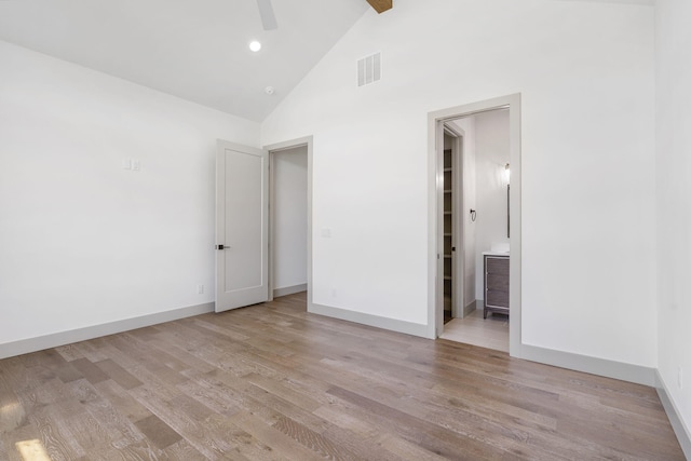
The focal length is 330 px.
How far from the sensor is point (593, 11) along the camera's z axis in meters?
2.63

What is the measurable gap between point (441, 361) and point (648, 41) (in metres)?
2.98

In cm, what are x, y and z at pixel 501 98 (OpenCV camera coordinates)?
(146, -123, 305)

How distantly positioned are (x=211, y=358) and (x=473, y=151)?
436 cm

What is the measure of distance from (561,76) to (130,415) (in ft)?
13.5

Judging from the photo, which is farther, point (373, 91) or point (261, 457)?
point (373, 91)

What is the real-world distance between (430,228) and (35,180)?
3.97 m

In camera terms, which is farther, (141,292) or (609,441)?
(141,292)

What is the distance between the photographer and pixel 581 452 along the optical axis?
67.9 inches

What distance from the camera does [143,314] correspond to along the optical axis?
3963 millimetres

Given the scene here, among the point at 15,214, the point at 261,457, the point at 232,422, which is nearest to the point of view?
the point at 261,457

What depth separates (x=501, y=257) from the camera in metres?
4.25

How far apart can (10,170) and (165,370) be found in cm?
240

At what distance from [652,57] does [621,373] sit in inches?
94.5

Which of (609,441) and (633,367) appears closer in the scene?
(609,441)

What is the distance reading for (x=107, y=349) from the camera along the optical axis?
3.24 metres

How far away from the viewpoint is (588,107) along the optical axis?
2.64m

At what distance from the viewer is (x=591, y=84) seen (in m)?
2.64

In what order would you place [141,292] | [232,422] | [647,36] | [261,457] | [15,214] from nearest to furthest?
[261,457] → [232,422] → [647,36] → [15,214] → [141,292]

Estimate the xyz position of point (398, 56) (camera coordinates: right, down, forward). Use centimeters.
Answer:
(61, -198, 372)

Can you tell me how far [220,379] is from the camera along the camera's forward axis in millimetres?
2586

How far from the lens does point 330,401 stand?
2.25 metres

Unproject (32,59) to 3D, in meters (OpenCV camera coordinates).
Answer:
(-3.04, -1.66, 3.18)
